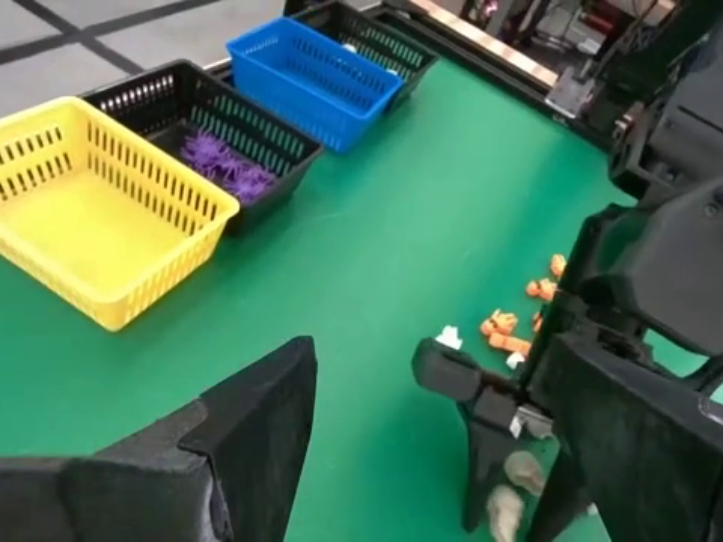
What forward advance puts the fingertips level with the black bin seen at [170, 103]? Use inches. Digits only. 13.2
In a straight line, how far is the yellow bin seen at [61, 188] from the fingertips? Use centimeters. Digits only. 34.1
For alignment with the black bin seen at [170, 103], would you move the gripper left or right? left
